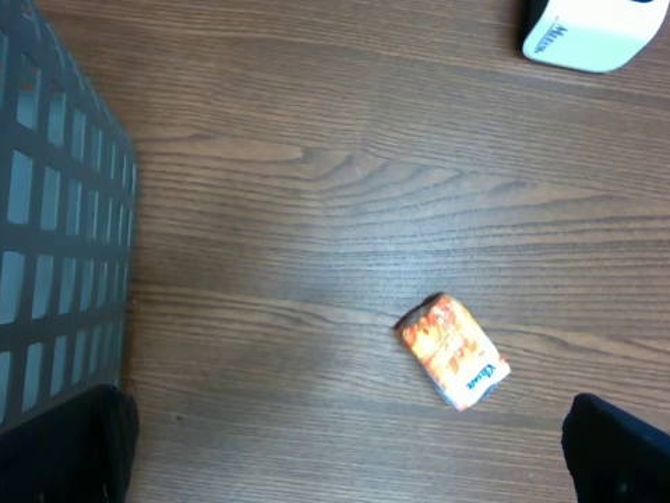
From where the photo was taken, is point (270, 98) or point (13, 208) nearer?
point (13, 208)

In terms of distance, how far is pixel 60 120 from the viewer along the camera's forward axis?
0.658ft

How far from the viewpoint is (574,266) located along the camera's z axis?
0.374 meters

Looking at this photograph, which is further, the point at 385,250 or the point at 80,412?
the point at 385,250

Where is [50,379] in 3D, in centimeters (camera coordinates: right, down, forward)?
(-12.6, 5.7, 20.2)

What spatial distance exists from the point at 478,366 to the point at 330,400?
0.116m

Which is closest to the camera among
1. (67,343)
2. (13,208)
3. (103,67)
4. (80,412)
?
(80,412)

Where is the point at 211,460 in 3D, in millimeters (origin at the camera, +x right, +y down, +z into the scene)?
(-94, 159, 346)

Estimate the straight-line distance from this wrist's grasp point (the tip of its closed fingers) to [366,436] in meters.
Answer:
0.283

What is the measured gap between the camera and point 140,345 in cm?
34.8

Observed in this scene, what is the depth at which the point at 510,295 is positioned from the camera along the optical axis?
1.209ft

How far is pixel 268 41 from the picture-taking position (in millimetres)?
371

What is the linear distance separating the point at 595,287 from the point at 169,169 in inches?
14.22

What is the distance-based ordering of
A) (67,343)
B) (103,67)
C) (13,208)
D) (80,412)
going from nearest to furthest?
(80,412)
(13,208)
(67,343)
(103,67)

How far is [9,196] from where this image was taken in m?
0.162

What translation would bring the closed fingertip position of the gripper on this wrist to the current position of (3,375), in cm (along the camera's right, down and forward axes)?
(-12.0, 1.0, 6.9)

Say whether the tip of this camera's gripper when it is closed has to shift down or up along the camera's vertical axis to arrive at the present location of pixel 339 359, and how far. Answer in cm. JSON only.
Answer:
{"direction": "down", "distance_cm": 5.1}

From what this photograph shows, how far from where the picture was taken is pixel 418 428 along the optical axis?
1.171ft

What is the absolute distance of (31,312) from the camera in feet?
0.597

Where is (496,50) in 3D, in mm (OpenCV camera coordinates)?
(138, -171, 382)

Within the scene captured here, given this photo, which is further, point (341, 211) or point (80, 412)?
point (341, 211)

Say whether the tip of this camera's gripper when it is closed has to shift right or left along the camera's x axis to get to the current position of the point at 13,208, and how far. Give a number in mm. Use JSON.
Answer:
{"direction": "left", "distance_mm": 118}

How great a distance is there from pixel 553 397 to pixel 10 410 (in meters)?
0.363

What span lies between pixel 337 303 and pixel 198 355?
0.113m

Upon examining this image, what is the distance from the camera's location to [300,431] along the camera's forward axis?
35.1 cm

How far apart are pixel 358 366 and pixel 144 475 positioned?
180 mm

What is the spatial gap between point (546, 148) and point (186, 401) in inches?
14.05
